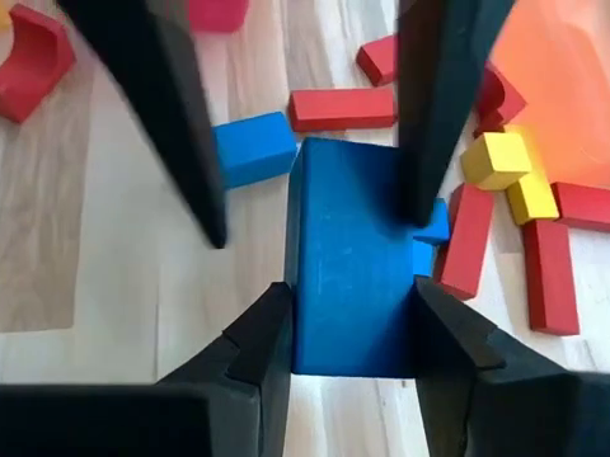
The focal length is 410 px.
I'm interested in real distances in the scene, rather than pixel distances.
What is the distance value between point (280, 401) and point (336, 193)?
51 mm

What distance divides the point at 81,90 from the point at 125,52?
8.71 inches

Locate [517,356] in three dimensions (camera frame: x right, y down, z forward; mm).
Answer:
(34, 21, 66)

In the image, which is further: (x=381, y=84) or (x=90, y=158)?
(x=381, y=84)

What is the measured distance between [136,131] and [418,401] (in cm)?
24.2

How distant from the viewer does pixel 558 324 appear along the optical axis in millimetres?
257

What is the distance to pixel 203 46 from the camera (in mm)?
296

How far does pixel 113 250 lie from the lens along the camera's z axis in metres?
0.232

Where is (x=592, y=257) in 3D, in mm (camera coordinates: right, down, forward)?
(208, 21, 299)

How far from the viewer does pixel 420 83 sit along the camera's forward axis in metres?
0.096

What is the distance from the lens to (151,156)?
25.7cm

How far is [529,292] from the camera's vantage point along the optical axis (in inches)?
10.89

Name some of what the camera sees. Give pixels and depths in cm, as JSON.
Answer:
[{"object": "blue block", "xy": [348, 272], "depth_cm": 10.1}]

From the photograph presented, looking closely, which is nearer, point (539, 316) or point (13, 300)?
point (13, 300)

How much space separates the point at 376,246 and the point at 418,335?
0.029 metres

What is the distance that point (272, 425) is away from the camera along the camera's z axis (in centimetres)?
7.8

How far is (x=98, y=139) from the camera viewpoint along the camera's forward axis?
0.254 m

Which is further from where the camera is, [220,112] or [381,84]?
[381,84]
